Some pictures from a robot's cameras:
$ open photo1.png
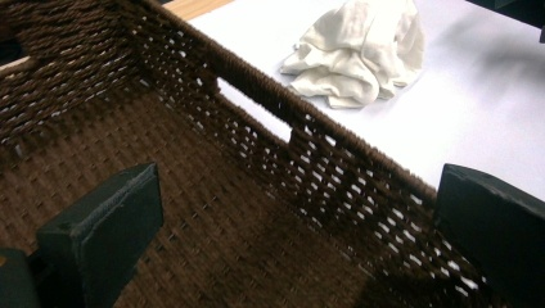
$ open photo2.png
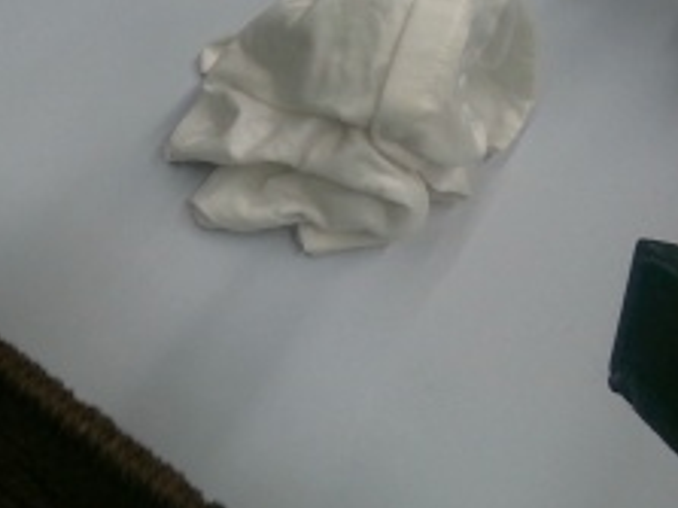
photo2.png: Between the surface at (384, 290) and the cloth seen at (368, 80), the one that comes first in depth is the cloth seen at (368, 80).
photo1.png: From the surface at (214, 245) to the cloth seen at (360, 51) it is 240 mm.
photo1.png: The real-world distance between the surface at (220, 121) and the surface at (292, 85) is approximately 123 mm.
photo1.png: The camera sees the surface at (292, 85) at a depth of 338 mm.
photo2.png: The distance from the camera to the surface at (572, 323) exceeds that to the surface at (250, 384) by 44 mm.
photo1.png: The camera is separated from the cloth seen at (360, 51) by 293 mm.
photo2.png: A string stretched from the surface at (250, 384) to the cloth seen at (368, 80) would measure 134 mm.
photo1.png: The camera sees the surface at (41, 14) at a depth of 229 mm.
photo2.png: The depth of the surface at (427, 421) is 291 mm.
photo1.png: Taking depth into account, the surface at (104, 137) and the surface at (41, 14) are 112 mm apart.
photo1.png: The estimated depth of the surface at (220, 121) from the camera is 253 mm.
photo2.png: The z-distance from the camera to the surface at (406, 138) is 260 mm.
